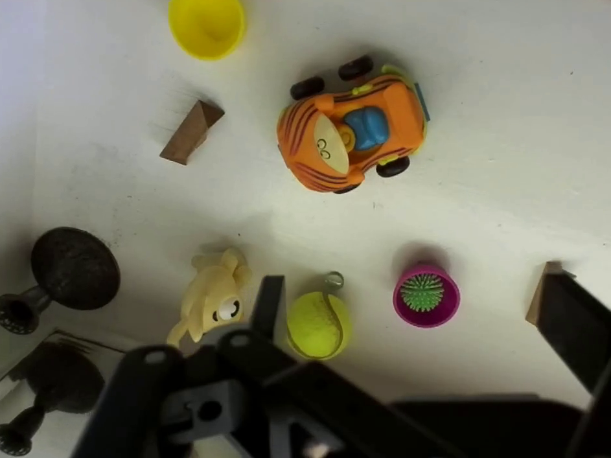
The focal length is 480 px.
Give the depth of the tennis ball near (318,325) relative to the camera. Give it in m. 0.425
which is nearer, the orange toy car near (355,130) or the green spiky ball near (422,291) orange toy car
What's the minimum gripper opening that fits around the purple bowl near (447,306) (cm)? 6.0
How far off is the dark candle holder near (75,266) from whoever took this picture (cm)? 50.3
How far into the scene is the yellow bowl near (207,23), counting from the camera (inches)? 15.2
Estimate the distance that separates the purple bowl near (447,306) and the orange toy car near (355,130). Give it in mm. 189
